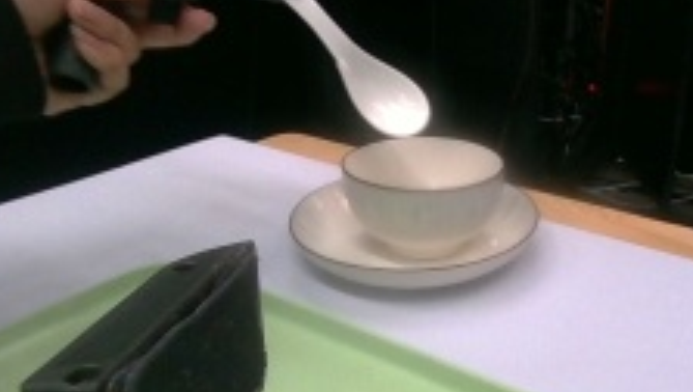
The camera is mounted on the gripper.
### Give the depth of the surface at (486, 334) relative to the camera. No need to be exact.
roughly 0.4 metres

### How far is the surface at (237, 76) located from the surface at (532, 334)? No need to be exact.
roughly 1.2 metres

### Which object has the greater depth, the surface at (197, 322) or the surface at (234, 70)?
the surface at (234, 70)

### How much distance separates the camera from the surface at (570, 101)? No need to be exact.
roughly 2.2 metres

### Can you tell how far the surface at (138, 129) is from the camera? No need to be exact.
roughly 1.3 metres

